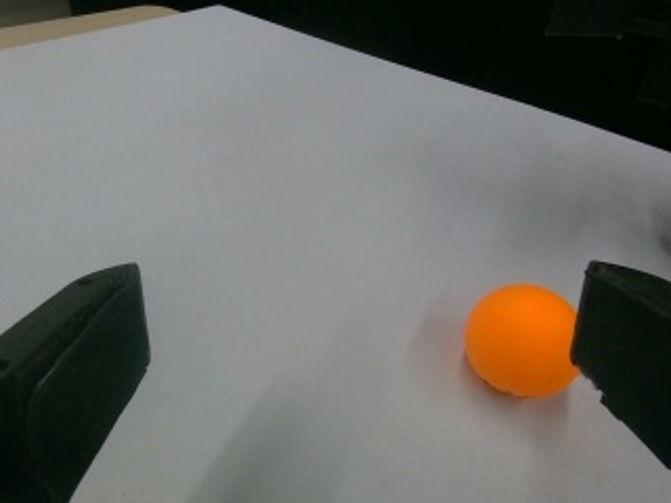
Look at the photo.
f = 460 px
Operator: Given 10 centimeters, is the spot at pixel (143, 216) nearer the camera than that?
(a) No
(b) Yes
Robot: a
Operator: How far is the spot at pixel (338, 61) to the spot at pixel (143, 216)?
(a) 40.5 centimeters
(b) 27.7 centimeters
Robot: b
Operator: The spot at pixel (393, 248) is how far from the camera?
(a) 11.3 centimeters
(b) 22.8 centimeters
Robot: b
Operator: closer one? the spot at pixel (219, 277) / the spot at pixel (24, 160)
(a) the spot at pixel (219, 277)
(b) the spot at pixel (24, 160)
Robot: a
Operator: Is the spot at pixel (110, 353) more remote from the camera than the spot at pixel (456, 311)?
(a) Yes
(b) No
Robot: b
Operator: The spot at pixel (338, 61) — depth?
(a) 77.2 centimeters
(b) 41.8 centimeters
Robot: b
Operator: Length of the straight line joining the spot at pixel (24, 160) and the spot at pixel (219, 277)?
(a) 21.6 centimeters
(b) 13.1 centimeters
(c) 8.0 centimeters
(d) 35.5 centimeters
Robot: b
